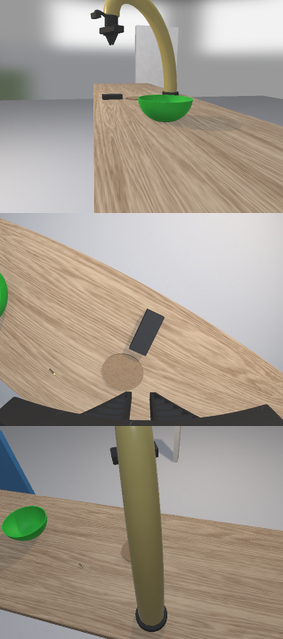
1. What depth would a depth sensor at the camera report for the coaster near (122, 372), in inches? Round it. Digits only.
14
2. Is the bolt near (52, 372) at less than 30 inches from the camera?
Yes
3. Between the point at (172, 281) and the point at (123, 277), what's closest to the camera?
point at (123, 277)
